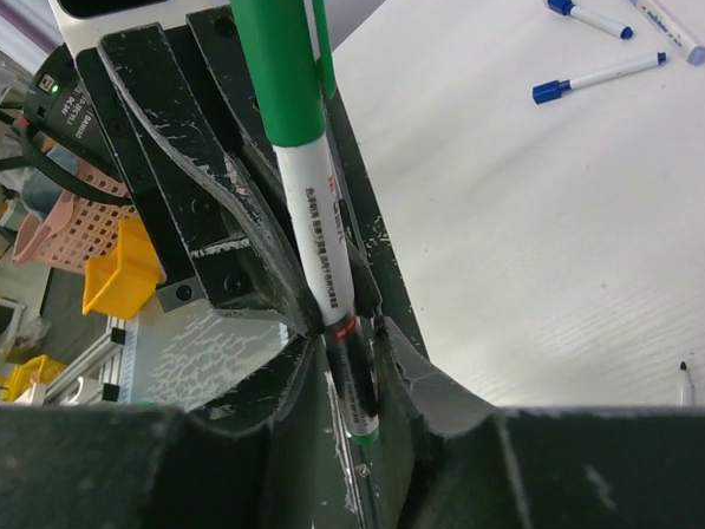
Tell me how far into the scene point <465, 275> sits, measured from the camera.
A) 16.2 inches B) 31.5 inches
A)
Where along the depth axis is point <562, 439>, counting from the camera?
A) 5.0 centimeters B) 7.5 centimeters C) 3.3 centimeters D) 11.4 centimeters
C)
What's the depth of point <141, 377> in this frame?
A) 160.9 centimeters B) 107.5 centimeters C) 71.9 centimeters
C)
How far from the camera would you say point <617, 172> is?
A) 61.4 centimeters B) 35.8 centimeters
B)
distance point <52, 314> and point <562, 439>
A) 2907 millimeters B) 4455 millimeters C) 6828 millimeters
B)
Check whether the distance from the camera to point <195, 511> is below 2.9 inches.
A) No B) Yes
B)
